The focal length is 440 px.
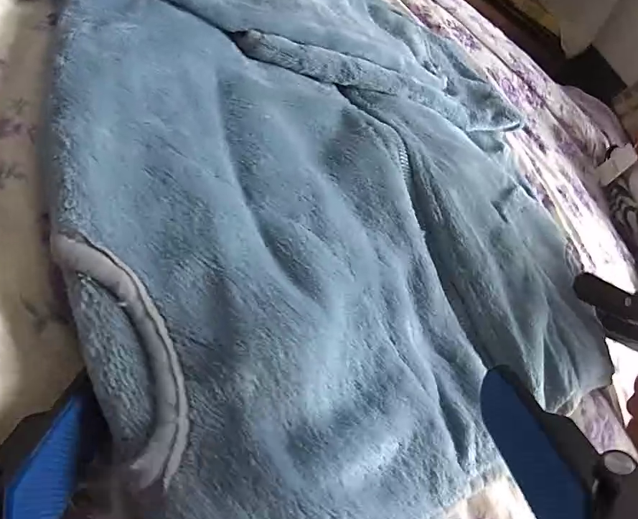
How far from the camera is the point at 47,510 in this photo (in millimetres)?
64

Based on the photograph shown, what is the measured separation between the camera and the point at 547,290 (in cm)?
22.9

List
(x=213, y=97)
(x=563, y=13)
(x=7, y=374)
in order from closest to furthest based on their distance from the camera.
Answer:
(x=7, y=374) → (x=213, y=97) → (x=563, y=13)

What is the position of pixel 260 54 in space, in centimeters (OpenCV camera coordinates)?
(-2.9, -10.3, 20.4)

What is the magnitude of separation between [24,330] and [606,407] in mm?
319

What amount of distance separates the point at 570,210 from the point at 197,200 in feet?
1.445

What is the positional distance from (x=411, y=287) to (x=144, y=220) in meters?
0.110

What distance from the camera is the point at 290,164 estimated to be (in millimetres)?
170

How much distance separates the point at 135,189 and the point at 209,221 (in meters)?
0.024

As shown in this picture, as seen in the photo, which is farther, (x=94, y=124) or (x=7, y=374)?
(x=94, y=124)

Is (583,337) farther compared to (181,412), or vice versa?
(583,337)

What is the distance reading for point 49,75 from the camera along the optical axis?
4.60 inches

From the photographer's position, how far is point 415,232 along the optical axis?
0.196 metres

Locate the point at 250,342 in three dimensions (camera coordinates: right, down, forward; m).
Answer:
(-0.017, 0.021, 0.111)

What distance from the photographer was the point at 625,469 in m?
0.064

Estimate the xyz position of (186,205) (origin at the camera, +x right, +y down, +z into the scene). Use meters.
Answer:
(-0.038, -0.016, 0.124)

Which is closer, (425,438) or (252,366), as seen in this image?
(252,366)

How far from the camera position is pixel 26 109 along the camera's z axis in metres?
0.118

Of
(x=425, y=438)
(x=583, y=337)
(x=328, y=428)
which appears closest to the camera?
(x=328, y=428)

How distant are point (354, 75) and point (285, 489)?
22.5 centimetres

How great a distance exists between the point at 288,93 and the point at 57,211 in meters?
0.132

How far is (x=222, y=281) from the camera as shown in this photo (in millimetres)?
117

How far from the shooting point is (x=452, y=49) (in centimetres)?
39.7
